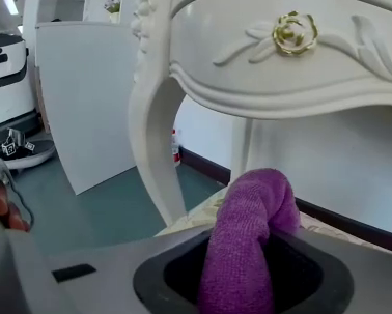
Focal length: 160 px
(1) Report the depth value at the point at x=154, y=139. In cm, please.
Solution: 26.2 centimeters.
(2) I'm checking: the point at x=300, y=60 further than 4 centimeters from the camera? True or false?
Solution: True.
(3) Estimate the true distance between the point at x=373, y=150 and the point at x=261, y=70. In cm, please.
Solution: 55.0 centimeters.
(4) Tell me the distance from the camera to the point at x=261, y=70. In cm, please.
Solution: 8.9 centimeters.
